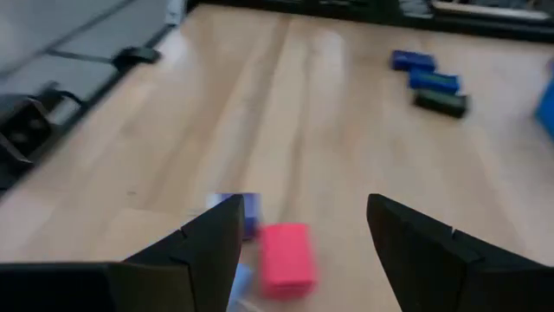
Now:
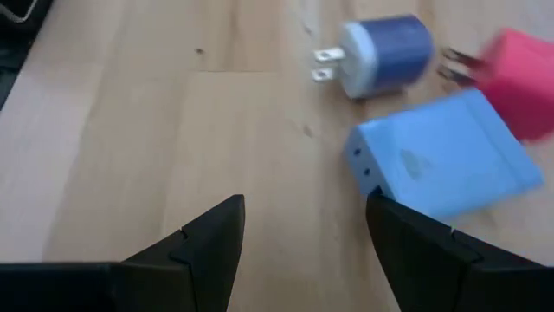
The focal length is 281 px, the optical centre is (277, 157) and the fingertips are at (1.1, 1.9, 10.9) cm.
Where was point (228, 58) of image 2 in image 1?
[150, 200]
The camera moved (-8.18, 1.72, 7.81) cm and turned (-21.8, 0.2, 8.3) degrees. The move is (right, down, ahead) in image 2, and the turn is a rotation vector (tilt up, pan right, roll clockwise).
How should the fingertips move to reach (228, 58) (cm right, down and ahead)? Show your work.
Same point in image 1: (150, 200)
Lens distortion: small
With the camera's turn undone = (150, 200) rotated by (21.8, -0.2, -8.3) degrees = (148, 110)
Shift in x = 148 − 228 = -80 px
Pixels from centre = 148 − 277 = -129 px
Depth = (focal length × move right − pixels from centre × move ahead) / shift = (281 × (-8.18) − (-129) × 7.81) / (-80) = (-2298.58 − (-1007.49)) / (-80) = -1291.09 / (-80) = 16.1 cm
Right of the camera = (x − centre x) × depth / focal length = (228 − 277) × 16.1 / 281 = -2.8 cm
Down from the camera = (y − centre y) × depth / focal length = (58 − 157) × 16.1 / 281 = -5.7 cm
From the fingertips = (right, down, depth) − fingertips = (-2.8, -5.7, 16.1) − (1.1, 1.9, 10.9) = (-3.9, -7.6, 5.2) cm
Is that point where the fingertips would close? no
